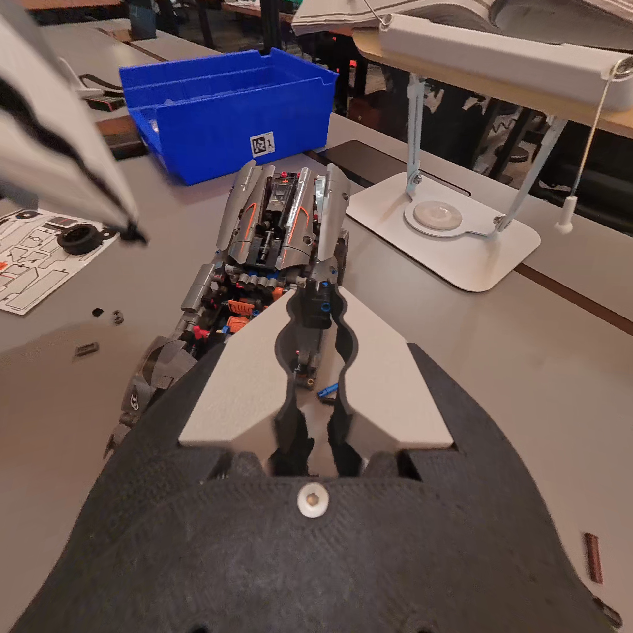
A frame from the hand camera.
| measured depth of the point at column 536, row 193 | 94.3 cm. |
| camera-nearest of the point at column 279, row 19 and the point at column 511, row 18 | The point at column 511, row 18. |
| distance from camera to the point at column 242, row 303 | 22.3 cm. |
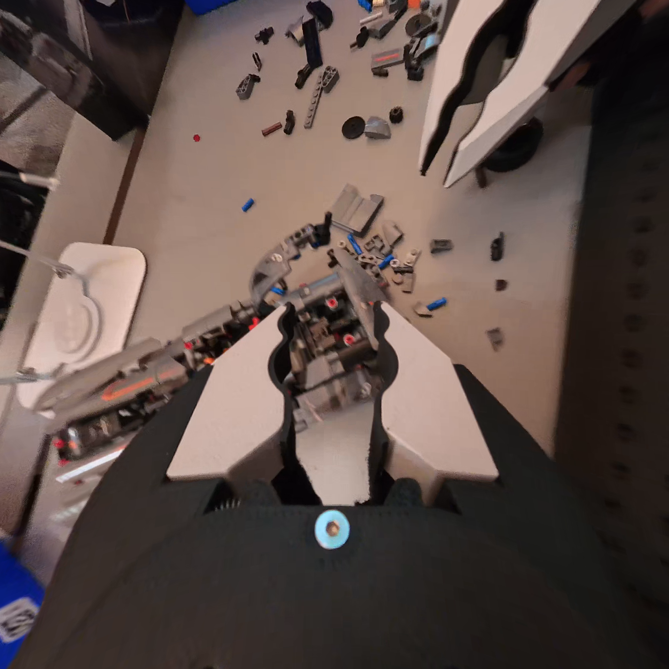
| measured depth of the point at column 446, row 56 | 16.2 cm. |
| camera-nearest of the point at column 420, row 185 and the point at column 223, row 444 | The point at column 223, row 444. |
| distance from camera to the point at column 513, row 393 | 20.3 cm. |
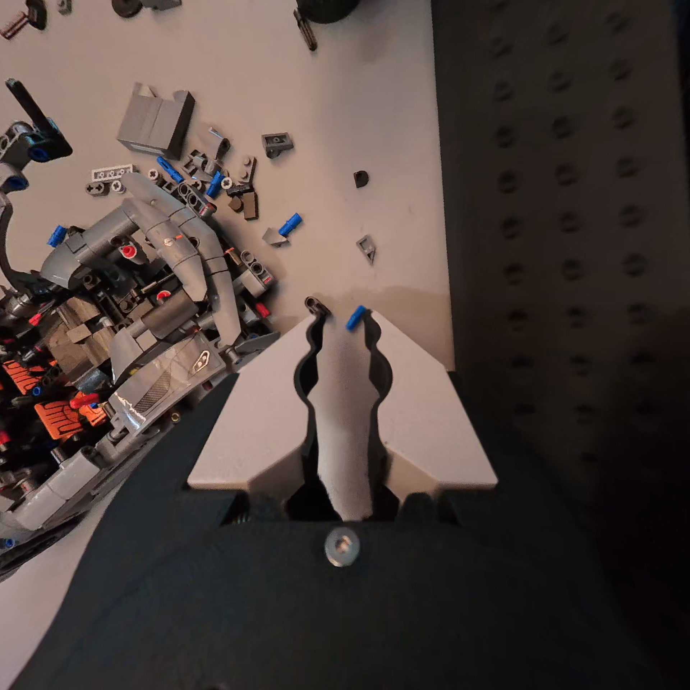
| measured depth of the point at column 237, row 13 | 18.2 cm. |
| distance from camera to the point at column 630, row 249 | 12.5 cm. |
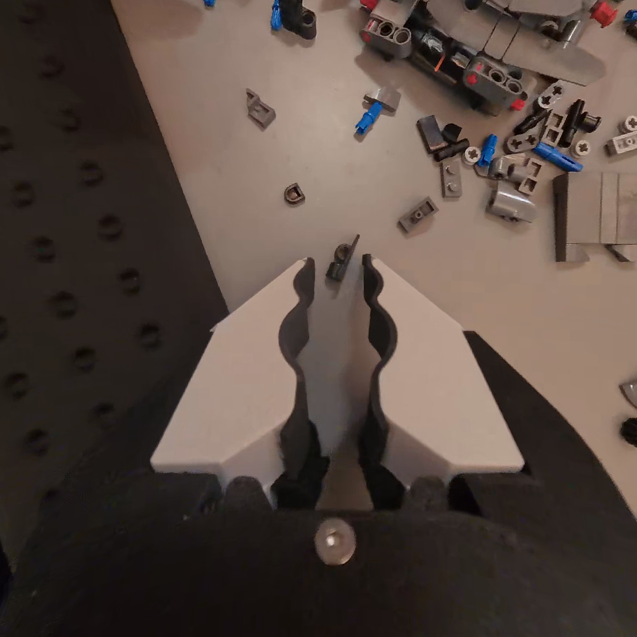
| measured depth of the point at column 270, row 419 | 7.3 cm. |
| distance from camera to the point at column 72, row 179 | 13.4 cm. |
